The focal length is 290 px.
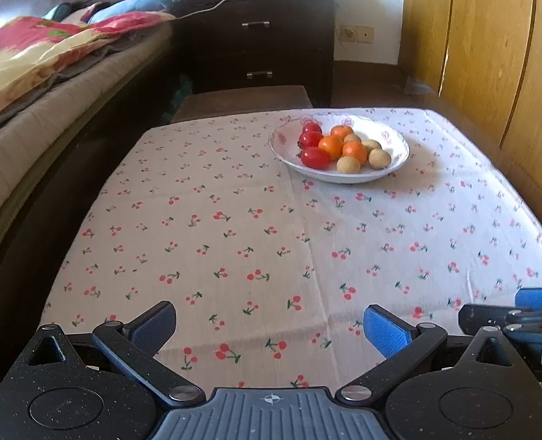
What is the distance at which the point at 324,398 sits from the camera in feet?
0.188

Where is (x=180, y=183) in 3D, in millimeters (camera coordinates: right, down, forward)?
(-115, -47, 359)

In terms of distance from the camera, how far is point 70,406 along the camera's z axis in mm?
44

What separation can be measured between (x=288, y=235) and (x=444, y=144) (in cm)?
33.0

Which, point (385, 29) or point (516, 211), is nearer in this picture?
point (516, 211)

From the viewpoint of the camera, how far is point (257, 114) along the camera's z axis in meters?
0.510

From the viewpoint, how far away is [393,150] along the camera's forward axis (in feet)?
1.207

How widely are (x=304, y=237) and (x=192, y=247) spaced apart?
110mm

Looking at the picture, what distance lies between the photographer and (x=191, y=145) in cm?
44.6

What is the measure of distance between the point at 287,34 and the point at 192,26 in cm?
33.3

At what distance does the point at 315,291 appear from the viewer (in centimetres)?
23.9

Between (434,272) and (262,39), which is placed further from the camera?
(262,39)

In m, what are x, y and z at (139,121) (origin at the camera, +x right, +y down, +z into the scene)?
(-0.297, -0.229, 0.591)

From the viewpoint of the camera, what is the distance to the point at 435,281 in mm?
235

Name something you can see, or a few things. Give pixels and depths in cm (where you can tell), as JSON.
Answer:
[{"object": "bed", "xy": [39, 92]}, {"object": "white plate", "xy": [398, 162], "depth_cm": 32.9}, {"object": "dark dresser", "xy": [257, 42], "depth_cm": 90.3}, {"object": "dark wooden stool", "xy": [240, 96], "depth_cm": 59.2}]

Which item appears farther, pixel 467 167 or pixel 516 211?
pixel 467 167

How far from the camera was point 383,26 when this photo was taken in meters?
1.162

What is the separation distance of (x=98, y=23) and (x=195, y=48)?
1.239 feet
